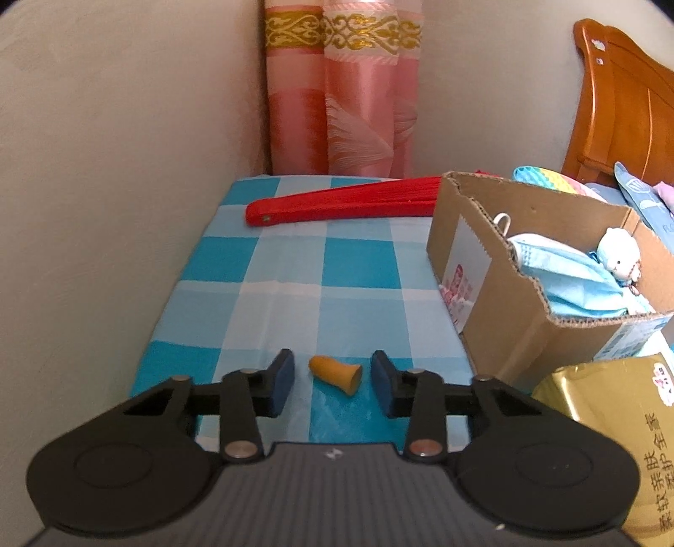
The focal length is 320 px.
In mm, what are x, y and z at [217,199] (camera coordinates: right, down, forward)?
(-114, -80, 287)

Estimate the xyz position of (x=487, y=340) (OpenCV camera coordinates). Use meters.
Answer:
(0.078, 0.030, 0.144)

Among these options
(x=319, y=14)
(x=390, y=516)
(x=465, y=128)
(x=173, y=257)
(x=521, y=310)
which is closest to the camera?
(x=390, y=516)

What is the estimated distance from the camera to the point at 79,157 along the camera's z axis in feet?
0.329

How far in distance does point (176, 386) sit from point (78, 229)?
94 millimetres

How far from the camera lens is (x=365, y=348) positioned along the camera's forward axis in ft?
0.567

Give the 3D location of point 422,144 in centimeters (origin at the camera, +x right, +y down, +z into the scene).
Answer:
(28.7, -44.0, 92.2)

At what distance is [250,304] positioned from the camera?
19.5 centimetres

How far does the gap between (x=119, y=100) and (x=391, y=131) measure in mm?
333

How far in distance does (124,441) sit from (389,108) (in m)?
0.411

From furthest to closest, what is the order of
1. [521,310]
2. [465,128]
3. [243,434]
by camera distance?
[465,128] → [521,310] → [243,434]

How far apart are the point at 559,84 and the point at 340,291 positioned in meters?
1.128

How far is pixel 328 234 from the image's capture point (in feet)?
0.830

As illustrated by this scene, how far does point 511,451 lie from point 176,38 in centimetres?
27.6

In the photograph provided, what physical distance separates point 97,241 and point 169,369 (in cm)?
8.2

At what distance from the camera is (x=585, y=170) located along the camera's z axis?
722 millimetres

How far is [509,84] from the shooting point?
0.745 meters

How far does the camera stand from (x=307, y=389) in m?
0.153

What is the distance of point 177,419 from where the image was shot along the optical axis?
0.213 ft

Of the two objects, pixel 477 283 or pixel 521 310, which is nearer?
pixel 521 310

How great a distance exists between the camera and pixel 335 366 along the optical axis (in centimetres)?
15.2

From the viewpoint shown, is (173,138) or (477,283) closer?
(477,283)

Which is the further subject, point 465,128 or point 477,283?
point 465,128
